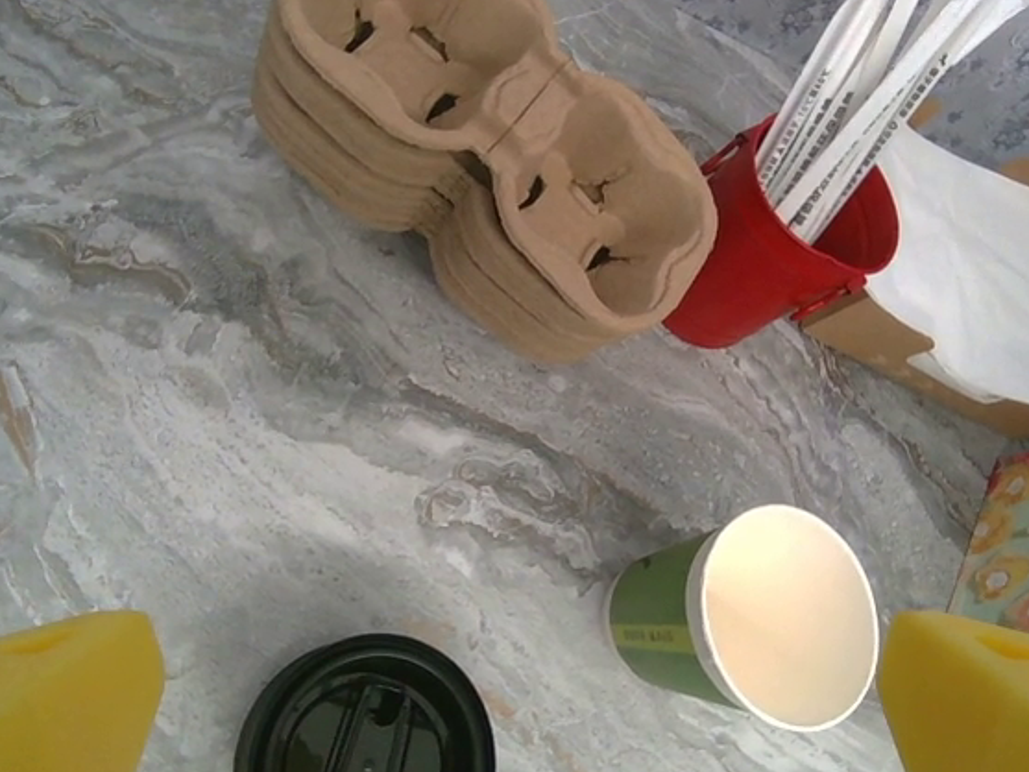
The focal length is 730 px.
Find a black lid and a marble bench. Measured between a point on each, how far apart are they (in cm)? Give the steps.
Black lid: pixel (364, 739), depth: about 28.0 cm
Marble bench: pixel (185, 398), depth: about 34.0 cm
Difference across the image: about 16.3 cm
Depth difference = 34.0 - 28.0 = 6.0 cm
Straight-line distance = sqrt(difference across the image^2 + depth difference^2) = sqrt(16.3^2 + 6.0^2) = 17.4 cm
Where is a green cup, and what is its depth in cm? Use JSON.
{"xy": [739, 623], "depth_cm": 33.2}
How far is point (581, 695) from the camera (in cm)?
36.2
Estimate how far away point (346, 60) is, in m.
0.28
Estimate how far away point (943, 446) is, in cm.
51.2
